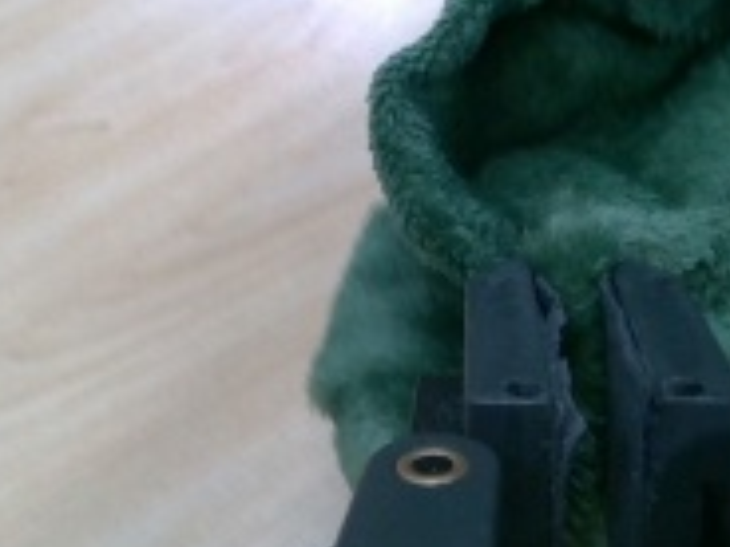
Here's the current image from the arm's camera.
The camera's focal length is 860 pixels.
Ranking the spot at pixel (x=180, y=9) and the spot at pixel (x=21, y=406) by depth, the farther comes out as the spot at pixel (x=180, y=9).
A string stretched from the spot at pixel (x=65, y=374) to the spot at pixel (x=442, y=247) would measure 0.136 m.
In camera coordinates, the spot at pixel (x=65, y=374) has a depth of 0.215 m.
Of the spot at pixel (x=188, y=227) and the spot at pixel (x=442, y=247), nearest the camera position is the spot at pixel (x=442, y=247).
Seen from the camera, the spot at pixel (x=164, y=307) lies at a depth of 0.222 m.
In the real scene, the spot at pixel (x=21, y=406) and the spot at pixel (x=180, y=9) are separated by 0.136 m, point to point.
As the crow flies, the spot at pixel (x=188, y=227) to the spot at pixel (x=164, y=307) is 0.024 m.
